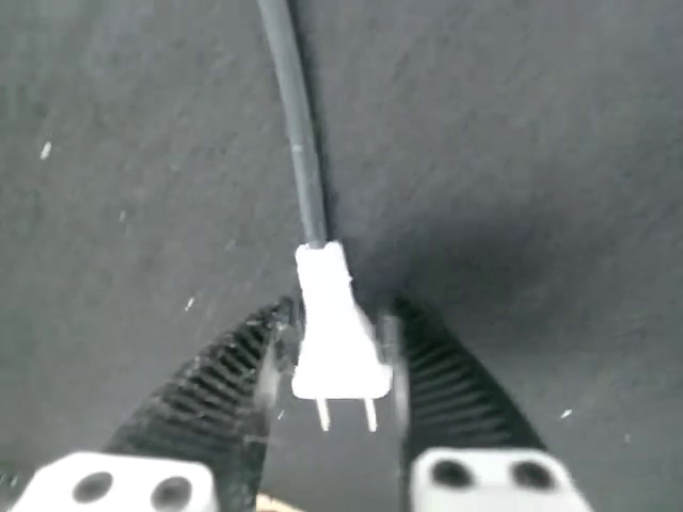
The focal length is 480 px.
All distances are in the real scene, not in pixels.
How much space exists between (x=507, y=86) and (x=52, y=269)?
113mm

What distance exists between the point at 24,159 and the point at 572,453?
6.48 inches

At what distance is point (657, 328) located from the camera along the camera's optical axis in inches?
4.56

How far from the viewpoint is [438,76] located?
88mm

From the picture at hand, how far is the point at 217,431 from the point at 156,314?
0.169ft

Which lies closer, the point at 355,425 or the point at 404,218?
the point at 404,218

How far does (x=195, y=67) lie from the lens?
0.297 feet

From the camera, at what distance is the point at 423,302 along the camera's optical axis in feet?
0.39

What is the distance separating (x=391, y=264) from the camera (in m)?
0.11

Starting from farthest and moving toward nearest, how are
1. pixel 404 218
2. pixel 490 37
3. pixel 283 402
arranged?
1. pixel 283 402
2. pixel 404 218
3. pixel 490 37

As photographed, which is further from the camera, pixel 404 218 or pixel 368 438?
pixel 368 438

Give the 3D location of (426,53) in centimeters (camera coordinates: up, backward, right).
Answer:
(3.4, -8.6, 1.6)

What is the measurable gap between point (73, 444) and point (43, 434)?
1.0cm

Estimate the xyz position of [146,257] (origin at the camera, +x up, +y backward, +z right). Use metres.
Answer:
(-0.002, -0.118, -0.046)

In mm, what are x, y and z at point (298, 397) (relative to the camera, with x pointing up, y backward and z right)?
(-44, -143, -11)

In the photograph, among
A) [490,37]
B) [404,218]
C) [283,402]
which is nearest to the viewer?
[490,37]

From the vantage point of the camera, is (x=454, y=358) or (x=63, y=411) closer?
(x=454, y=358)

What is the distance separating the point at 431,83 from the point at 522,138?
0.068 feet

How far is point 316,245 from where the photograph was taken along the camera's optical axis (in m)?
0.11

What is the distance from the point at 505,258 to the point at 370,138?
4.1 cm

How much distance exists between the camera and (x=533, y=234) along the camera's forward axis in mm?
104

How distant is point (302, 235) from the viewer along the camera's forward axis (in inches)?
4.33

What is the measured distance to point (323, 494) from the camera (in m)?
0.17
